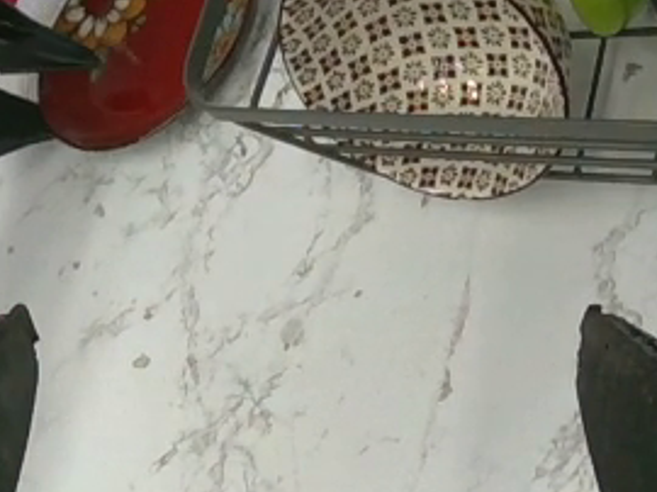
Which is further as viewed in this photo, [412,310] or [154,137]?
[154,137]

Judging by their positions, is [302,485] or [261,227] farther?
[261,227]

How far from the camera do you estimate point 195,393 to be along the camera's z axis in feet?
1.510

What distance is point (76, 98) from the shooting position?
57.1 centimetres

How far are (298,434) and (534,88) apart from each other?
18.4 centimetres

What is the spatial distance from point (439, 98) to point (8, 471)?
265mm

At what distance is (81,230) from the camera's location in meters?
0.548

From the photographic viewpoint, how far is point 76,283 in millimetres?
533

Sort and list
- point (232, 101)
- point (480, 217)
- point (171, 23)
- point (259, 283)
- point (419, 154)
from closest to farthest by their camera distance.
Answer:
1. point (419, 154)
2. point (480, 217)
3. point (259, 283)
4. point (232, 101)
5. point (171, 23)

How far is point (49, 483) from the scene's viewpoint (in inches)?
19.42

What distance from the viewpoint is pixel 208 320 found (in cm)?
47.1

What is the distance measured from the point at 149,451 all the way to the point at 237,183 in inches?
5.51

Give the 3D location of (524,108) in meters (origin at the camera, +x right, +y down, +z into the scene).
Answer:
(0.071, -0.050, 0.343)

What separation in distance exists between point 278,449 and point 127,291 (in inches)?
5.41

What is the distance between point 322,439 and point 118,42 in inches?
11.50

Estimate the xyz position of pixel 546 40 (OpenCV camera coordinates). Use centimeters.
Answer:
(7.0, -6.7, 30.6)

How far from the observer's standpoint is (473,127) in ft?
0.973

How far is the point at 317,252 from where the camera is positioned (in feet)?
1.471

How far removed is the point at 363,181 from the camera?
0.447 meters

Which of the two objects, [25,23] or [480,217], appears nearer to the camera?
[480,217]

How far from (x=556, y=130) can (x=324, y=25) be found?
0.366 feet

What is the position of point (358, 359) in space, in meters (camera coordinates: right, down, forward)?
(0.013, 0.049, 0.417)

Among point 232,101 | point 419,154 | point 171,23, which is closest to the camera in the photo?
point 419,154
